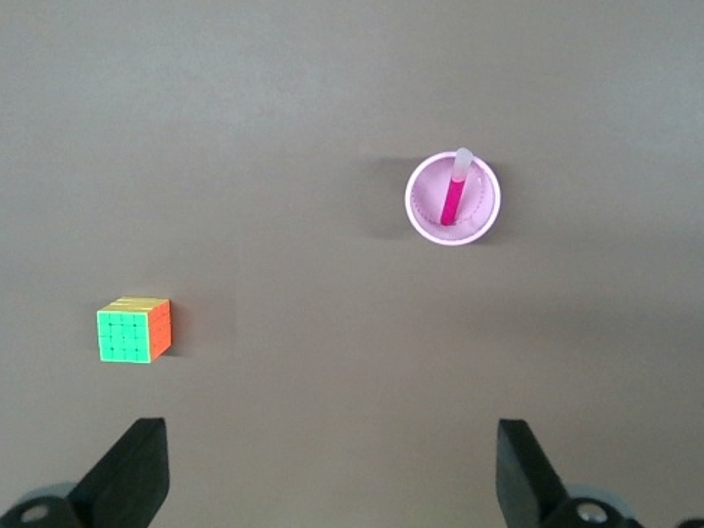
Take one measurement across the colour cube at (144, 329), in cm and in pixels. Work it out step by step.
True size ≈ 7.7 cm
Endpoints: (99, 329), (170, 329)
Size in pixels = 170 − 99 = 71 px
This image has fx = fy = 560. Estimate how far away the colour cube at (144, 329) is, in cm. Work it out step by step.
Depth = focal length × true size / size in pixels = 560 × 7.7 / 71 = 60.7 cm
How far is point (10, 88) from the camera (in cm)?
65.2
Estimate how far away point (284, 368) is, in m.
0.685
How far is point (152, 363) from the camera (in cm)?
69.8
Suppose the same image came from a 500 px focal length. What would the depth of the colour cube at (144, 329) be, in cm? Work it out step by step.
Depth = focal length × true size / size in pixels = 500 × 7.7 / 71 = 54.2 cm
